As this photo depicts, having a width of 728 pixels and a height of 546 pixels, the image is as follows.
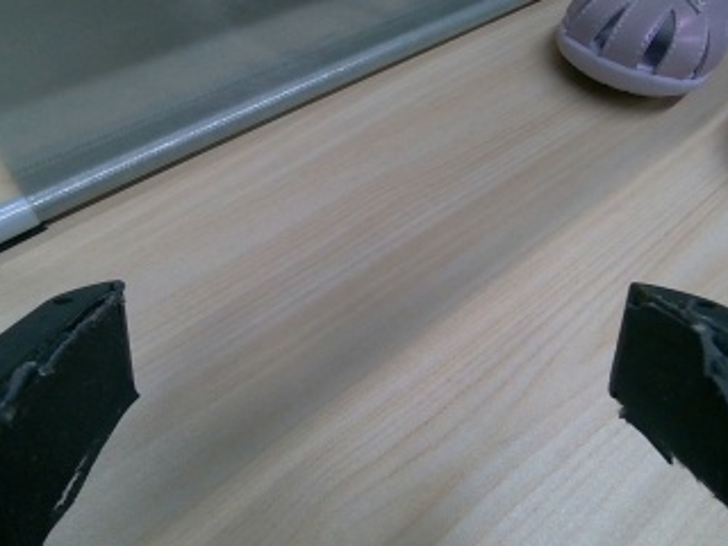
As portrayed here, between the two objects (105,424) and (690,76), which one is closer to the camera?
(105,424)

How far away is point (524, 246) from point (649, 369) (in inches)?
4.12

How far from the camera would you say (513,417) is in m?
0.147

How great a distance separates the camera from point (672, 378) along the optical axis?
80 mm

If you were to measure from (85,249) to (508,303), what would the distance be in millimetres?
145

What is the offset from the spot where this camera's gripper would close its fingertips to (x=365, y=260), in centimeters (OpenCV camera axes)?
(0.0, -1.2, 5.9)

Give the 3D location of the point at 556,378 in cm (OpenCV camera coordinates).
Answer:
(5.9, 3.2, 15.6)

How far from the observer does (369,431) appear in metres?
0.139

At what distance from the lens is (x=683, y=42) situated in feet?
0.696

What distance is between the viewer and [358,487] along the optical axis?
0.428ft

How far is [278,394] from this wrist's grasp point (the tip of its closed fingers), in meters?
0.047

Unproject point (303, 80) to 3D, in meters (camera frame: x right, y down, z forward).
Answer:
(-0.026, -0.083, 0.212)

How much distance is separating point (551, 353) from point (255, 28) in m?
0.201

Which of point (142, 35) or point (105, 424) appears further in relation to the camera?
point (142, 35)

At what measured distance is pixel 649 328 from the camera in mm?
84

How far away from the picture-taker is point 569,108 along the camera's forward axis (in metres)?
0.236

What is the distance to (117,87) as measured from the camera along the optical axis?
8.07 inches

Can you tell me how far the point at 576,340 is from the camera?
6.50 inches

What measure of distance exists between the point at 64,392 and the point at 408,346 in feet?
0.344

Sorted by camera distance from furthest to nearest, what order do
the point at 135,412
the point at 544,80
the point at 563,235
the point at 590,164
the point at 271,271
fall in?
the point at 544,80, the point at 590,164, the point at 563,235, the point at 271,271, the point at 135,412

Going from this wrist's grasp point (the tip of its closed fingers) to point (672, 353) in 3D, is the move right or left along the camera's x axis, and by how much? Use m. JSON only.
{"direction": "right", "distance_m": 0.047}

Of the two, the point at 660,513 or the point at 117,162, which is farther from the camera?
the point at 117,162

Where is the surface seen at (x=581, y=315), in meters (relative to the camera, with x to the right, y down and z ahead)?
(0.072, 0.014, 0.171)

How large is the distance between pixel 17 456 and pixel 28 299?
111mm

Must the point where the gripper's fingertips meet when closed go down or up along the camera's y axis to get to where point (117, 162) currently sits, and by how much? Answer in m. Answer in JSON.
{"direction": "up", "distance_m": 0.048}

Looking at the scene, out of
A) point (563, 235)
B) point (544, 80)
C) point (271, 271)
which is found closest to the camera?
point (271, 271)

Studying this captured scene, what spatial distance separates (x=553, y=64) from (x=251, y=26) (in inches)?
6.01
